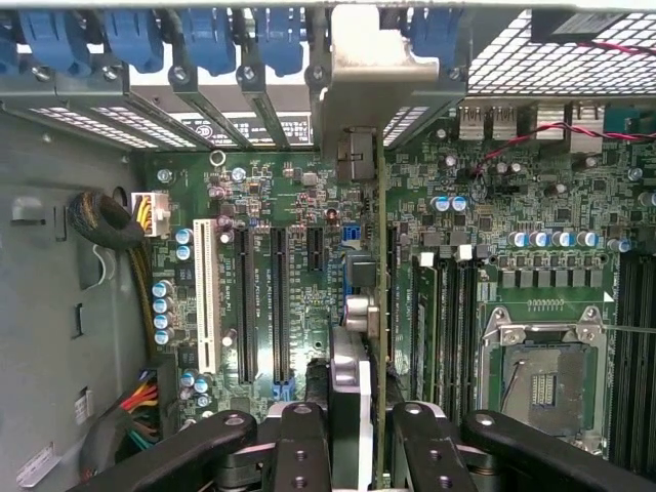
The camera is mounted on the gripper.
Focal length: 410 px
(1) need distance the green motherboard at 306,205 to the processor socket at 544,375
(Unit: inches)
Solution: 6.9 in
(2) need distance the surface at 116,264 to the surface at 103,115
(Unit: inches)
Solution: 3.5 in
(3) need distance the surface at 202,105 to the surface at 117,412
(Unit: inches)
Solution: 5.7 in
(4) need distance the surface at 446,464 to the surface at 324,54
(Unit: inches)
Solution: 4.3 in
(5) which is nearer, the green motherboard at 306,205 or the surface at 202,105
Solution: the surface at 202,105
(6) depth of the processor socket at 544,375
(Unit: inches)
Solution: 9.5 in
